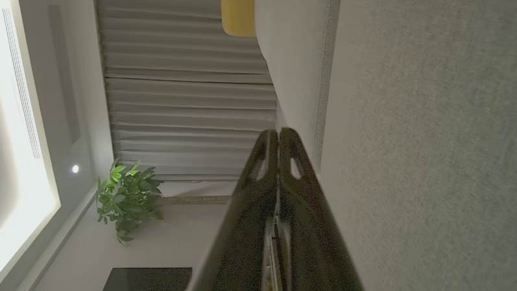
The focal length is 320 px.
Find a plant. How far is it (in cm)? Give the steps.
Position in the image: (126, 192)
Edges: (129, 169), (129, 240)
Size in pixels = 240 - 169 = 71 px
Actual size ≈ 72.1 cm
Depth = focal length × actual size / size in pixels = 320 × 72.1 / 71 = 325.0 cm
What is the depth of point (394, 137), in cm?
21.8
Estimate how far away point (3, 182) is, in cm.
268.1
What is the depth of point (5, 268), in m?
2.365
